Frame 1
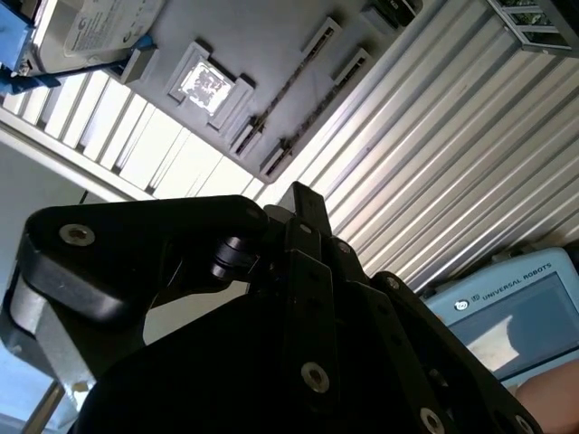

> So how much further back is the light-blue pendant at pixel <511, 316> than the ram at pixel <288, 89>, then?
10.9 cm, approximately.
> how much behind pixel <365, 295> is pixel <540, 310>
33.3 cm.
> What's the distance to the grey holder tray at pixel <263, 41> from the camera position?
Close to 30.8 cm.
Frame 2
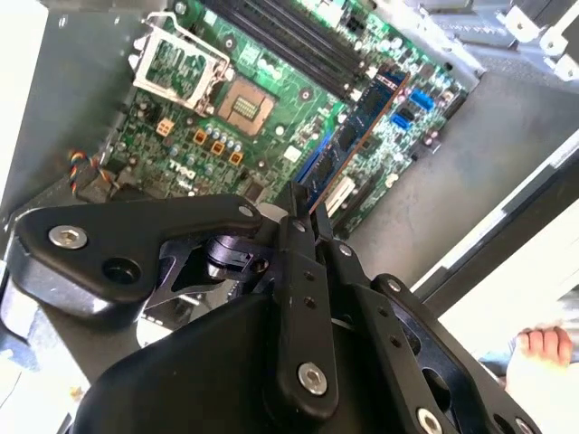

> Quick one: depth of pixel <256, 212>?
Approximately 11.8 cm.
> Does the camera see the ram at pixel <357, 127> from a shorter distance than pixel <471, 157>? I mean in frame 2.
yes
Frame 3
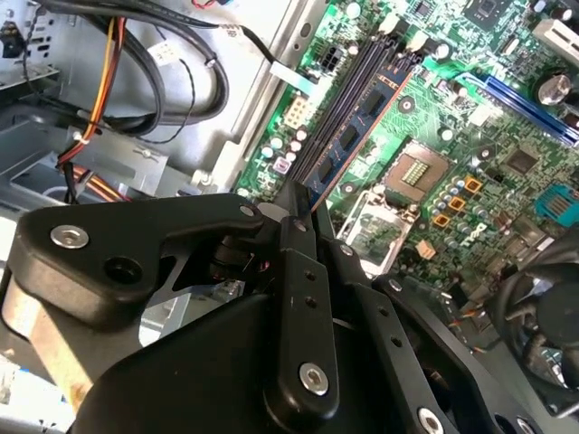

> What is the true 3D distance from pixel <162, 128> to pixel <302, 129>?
Just about 10.9 cm.
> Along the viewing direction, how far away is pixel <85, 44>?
Maybe 24.2 cm.
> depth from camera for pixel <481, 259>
It's about 32.3 cm away.
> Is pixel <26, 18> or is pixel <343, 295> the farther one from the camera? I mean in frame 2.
That would be pixel <26, 18>.
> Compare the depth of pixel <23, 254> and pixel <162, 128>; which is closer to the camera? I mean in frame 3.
Pixel <23, 254> is closer.
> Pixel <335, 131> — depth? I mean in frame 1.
35.6 cm or so.
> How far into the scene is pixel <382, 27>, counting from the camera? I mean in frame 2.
28.5 cm or so.
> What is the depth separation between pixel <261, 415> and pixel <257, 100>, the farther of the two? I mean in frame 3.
Roughly 20.2 cm.
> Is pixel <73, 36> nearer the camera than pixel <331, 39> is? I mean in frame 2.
yes
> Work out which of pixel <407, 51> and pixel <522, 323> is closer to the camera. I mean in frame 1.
Pixel <407, 51>, it seems.
